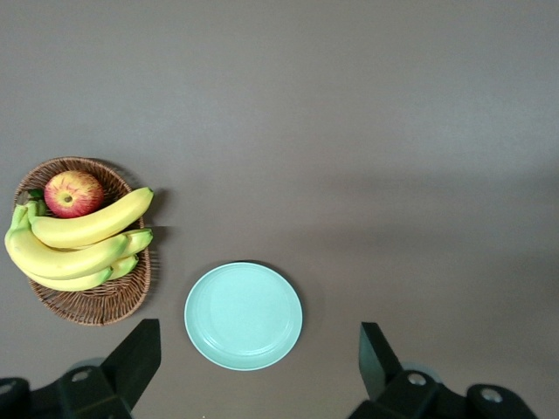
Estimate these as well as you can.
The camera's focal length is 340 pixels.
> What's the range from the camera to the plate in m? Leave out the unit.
0.590
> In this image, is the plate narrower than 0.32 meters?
yes
